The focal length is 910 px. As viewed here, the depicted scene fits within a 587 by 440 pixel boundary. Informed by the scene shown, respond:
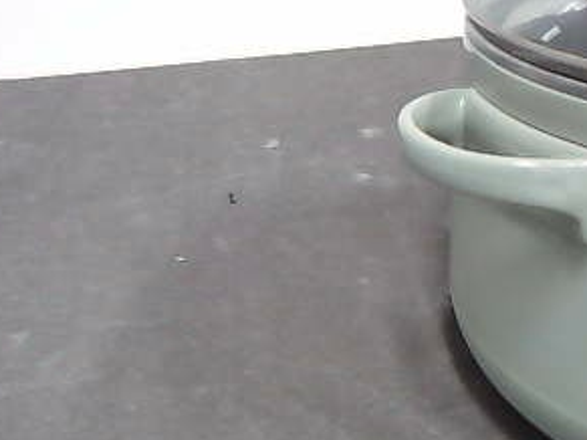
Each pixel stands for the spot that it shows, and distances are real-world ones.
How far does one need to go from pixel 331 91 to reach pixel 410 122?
42.0cm

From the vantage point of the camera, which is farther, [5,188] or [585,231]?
[5,188]

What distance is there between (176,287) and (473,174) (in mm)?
222

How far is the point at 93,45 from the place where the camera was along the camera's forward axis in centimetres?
76.3

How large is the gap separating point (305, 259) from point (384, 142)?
155 mm

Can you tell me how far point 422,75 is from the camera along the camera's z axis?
0.70 metres

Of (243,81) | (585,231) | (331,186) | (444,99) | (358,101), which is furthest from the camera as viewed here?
(243,81)

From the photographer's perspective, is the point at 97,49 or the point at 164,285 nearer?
the point at 164,285

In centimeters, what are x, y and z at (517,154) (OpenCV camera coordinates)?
(6.3, -1.9, 25.8)

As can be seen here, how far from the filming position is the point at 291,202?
0.51m

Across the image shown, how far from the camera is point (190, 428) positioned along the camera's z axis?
33.7 cm

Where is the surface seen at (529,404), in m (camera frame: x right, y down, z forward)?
(0.077, 0.060, 0.289)

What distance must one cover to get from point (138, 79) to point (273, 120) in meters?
0.15

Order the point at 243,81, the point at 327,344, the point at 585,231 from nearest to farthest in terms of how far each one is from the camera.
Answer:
1. the point at 585,231
2. the point at 327,344
3. the point at 243,81

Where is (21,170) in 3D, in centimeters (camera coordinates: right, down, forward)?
(-16.5, -2.9, 58.2)

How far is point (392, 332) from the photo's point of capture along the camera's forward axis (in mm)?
383

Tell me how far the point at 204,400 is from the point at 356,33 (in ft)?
1.64

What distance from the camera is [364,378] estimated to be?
35.6 cm

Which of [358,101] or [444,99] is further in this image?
[358,101]

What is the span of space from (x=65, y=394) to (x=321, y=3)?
49.1cm

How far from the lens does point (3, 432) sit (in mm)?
346

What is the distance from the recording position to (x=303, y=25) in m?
0.78

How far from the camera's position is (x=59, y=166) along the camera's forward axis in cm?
58.4
